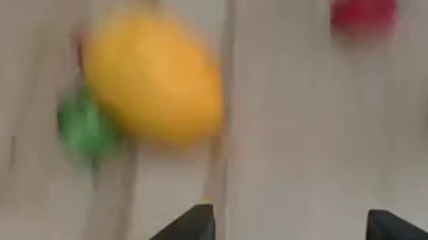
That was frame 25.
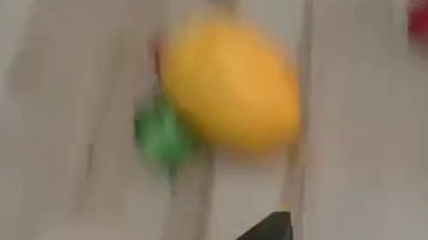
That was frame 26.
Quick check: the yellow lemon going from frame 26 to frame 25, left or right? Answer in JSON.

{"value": "left"}

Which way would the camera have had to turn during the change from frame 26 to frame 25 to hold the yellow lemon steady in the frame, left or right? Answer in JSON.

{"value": "left"}

